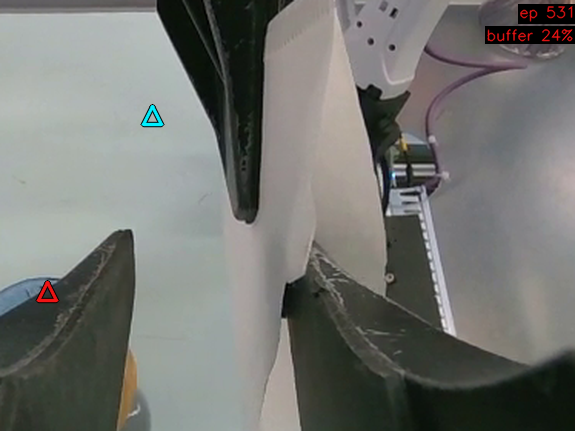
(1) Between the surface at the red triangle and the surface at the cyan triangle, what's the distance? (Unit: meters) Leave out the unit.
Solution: 0.590
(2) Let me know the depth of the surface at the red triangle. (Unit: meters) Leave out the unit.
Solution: 0.102
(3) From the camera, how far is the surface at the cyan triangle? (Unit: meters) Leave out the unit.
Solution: 0.667
